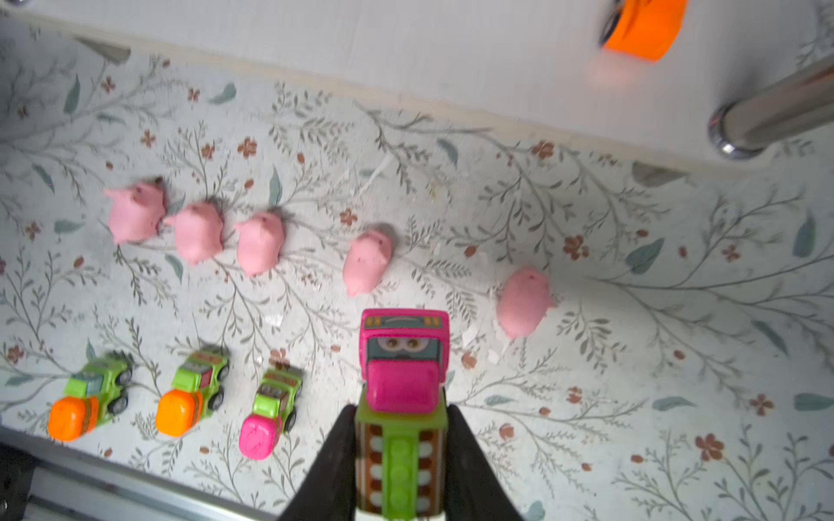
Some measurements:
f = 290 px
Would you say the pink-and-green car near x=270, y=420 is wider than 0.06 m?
Nope
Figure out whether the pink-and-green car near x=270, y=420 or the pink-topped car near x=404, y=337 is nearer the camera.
pink-topped car
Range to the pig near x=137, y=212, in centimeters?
23.0
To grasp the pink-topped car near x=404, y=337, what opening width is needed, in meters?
0.025
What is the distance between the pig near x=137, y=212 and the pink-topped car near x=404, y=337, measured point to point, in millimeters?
261
